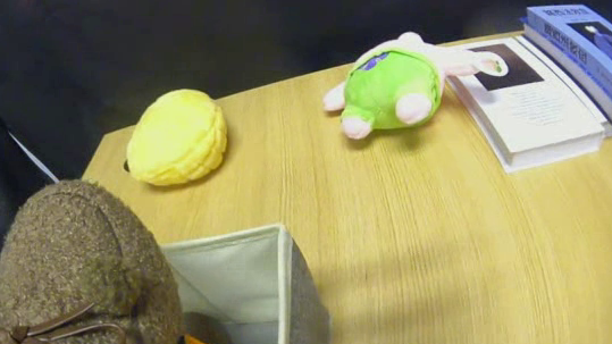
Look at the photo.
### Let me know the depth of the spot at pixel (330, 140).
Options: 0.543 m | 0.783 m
0.543 m

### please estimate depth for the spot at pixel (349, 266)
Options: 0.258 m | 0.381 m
0.381 m

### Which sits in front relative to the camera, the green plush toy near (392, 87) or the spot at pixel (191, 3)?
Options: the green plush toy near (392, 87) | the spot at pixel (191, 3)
the green plush toy near (392, 87)

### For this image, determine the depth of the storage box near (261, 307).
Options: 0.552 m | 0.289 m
0.289 m

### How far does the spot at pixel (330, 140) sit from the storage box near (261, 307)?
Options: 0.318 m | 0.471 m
0.318 m

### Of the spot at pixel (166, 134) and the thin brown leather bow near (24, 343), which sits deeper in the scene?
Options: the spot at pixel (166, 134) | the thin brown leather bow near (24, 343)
the spot at pixel (166, 134)

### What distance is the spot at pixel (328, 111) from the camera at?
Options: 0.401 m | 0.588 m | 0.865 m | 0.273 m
0.588 m

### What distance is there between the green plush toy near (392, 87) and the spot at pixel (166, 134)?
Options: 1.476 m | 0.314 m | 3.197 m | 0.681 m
0.314 m

